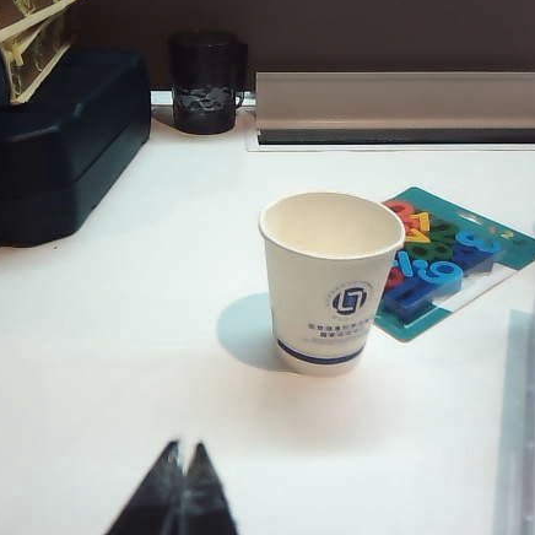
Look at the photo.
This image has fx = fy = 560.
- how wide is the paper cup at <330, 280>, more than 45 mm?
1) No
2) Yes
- 2) Yes
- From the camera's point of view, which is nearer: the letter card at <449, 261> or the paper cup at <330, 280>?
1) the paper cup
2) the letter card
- 1) the paper cup
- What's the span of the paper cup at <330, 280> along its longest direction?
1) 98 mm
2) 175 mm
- 1) 98 mm
